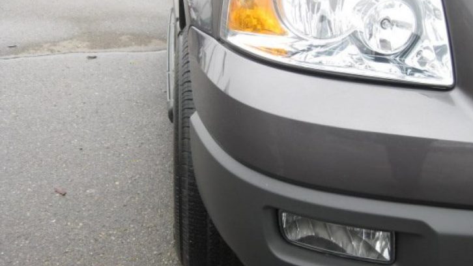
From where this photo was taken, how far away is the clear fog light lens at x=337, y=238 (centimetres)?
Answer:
about 156.0 cm
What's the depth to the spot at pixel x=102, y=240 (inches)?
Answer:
about 91.0 in
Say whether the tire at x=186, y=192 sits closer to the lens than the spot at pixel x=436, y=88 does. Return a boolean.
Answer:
false
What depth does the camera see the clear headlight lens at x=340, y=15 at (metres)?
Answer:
about 1.551 m
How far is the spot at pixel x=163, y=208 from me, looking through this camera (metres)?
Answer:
about 2.509 m
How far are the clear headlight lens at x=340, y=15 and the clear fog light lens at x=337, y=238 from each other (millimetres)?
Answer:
about 417 mm
